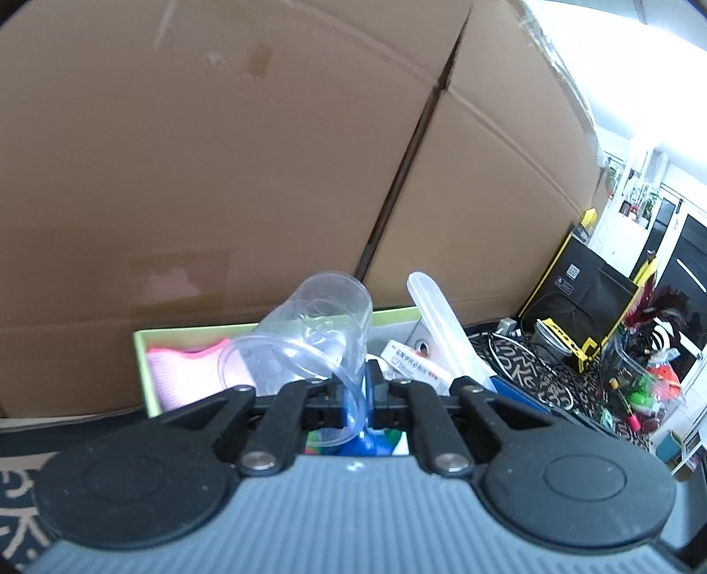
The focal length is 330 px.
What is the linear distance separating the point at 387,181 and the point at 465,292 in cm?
28.8

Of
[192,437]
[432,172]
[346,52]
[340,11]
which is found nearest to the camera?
[192,437]

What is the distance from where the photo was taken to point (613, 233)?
268.3 cm

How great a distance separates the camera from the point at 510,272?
21.66 inches

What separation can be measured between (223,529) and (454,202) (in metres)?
0.35

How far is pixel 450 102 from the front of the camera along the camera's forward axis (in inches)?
9.70

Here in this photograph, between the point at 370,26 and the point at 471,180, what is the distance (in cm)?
21.1

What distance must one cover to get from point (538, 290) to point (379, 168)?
0.67 m

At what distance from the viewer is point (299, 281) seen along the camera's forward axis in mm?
269

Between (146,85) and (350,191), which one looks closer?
(146,85)

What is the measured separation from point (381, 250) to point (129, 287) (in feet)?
0.73

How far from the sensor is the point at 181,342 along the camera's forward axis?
0.21 m

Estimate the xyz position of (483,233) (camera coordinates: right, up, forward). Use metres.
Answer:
(0.177, 0.072, 0.414)

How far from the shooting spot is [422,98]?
228mm

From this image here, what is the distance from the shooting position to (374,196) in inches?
10.43

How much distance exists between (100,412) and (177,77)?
0.27 m

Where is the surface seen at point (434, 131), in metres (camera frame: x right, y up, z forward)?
(0.071, 0.136, 0.257)

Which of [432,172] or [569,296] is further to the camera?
[569,296]

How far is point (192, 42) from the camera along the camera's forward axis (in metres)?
0.12

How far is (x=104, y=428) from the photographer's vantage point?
0.19 m

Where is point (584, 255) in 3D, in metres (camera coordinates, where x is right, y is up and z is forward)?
(0.566, 0.075, 0.647)

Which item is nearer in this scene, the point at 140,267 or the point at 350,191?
the point at 140,267

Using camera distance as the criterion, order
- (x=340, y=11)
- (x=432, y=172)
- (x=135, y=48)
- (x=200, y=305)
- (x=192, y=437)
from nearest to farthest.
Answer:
1. (x=192, y=437)
2. (x=135, y=48)
3. (x=340, y=11)
4. (x=200, y=305)
5. (x=432, y=172)
